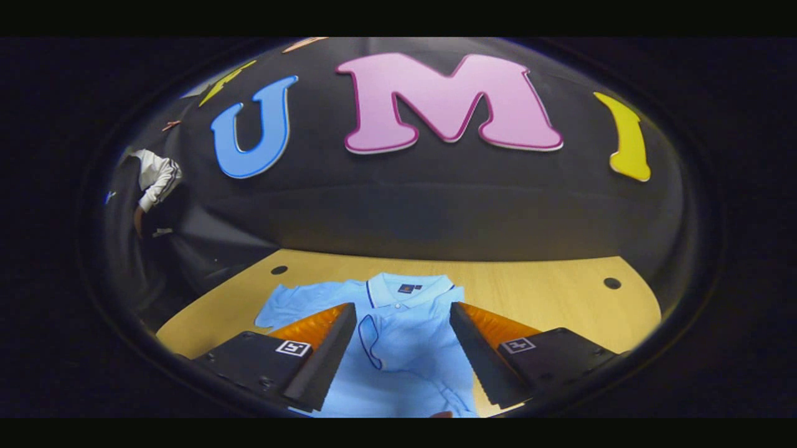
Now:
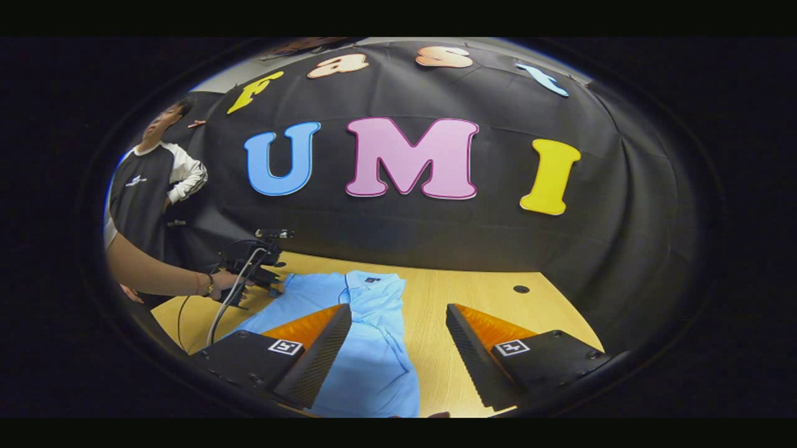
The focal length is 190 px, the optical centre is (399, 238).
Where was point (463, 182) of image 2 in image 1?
[542, 126]
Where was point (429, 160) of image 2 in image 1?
[481, 93]
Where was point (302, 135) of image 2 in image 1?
[273, 94]
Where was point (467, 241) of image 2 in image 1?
[548, 219]
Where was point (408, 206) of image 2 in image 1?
[461, 164]
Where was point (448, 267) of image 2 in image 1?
[519, 257]
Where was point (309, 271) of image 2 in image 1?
[315, 281]
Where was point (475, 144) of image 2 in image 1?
[534, 83]
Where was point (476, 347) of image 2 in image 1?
on the gripper
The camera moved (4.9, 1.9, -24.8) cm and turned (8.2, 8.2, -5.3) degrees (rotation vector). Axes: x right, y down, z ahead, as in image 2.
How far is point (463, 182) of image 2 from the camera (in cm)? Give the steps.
Match in image 1: (542, 126)
Lens distortion: too large to triangulate
Depth by eye ≈ 48.5 cm
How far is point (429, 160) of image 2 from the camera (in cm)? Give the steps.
Match in image 1: (481, 93)
Lens distortion: too large to triangulate
Depth by eye ≈ 46.2 cm
